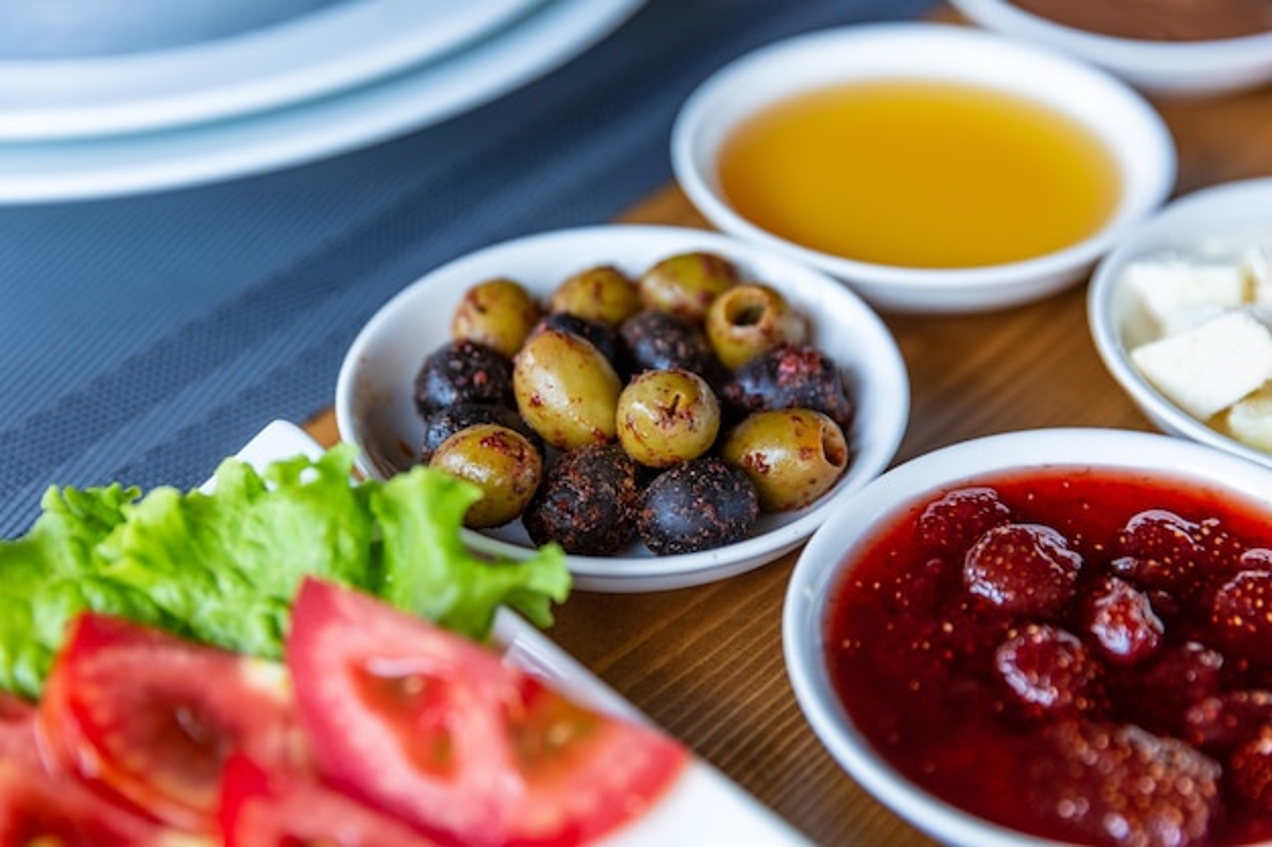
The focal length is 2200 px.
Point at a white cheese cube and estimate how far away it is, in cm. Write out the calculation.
Pixel: (1183, 289)
Endpoints: (1130, 293), (1248, 283)
Size in the image = √((1248 - 1130)² + (293 - 283)²) = 118 px
Real size ≈ 2.2 cm
Distance from the camera = focal length · real size / size in the image = 2200 · 2.2 / 118 = 41.0 cm
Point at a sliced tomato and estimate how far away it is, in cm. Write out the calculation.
Pixel: (161, 718)
Endpoints: (43, 697), (303, 744)
Size in the image = √((303 - 43)² + (744 - 697)²) = 264 px
Real size ≈ 3.7 cm
Distance from the camera = focal length · real size / size in the image = 2200 · 3.7 / 264 = 30.8 cm
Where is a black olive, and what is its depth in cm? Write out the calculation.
Pixel: (791, 384)
Endpoints: (730, 378), (846, 391)
Size in the image = √((846 - 730)² + (391 - 378)²) = 117 px
Real size ≈ 2.0 cm
Distance from the camera = focal length · real size / size in the image = 2200 · 2.0 / 117 = 37.6 cm
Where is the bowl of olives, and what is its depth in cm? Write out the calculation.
Pixel: (628, 401)
Endpoints: (340, 380), (905, 417)
Size in the image = √((905 - 340)² + (417 - 380)²) = 566 px
Real size ≈ 9.9 cm
Distance from the camera = focal length · real size / size in the image = 2200 · 9.9 / 566 = 38.5 cm
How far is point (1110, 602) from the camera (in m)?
0.337
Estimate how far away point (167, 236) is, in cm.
46.0
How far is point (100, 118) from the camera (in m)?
0.415
